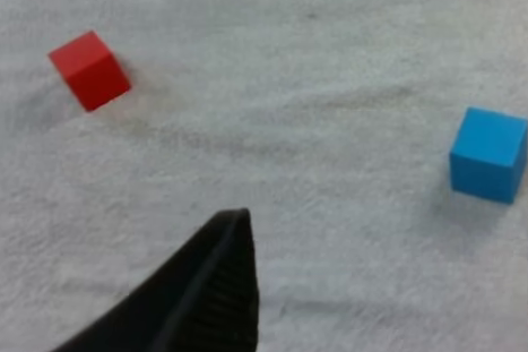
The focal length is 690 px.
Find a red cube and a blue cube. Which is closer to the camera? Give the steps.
Red cube: at (88, 68), depth ≈ 53.0 cm
Blue cube: at (487, 152), depth ≈ 42.0 cm
Comparison: 42.0 < 53.0
Closer to the camera: blue cube
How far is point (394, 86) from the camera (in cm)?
51.7
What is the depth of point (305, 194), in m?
0.464
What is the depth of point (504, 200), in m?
0.434
